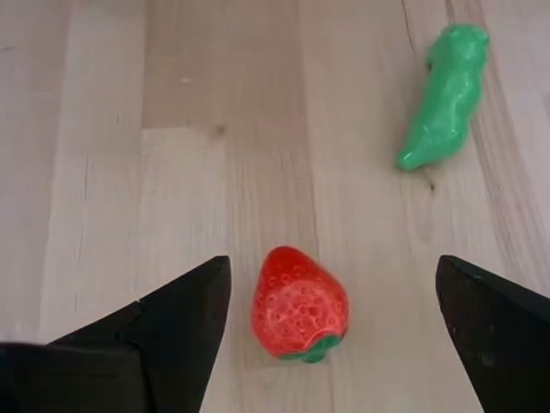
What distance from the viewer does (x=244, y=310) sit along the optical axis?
185 millimetres

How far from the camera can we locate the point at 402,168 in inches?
8.04

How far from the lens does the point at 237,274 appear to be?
190mm

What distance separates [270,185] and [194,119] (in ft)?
0.194

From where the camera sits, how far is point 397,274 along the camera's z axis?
0.188 meters

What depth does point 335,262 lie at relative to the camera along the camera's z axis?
0.191 m

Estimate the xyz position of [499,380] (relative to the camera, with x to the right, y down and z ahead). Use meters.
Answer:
(0.043, 0.034, 0.069)

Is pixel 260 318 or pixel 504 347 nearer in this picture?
pixel 504 347

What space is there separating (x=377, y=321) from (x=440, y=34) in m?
0.168

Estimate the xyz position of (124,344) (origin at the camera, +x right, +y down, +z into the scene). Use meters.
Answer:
(-0.024, 0.022, 0.059)

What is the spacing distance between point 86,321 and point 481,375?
17.5 cm

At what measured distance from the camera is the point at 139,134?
212 mm

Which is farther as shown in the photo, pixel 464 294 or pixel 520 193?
pixel 520 193

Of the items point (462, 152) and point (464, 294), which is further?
point (462, 152)

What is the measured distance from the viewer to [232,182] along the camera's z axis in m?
0.203

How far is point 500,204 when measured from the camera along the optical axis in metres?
0.199

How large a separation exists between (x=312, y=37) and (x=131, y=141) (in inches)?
4.94

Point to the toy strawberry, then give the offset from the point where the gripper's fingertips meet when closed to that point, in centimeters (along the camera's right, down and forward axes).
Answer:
(299,303), offset (-0.6, 1.8, 3.6)
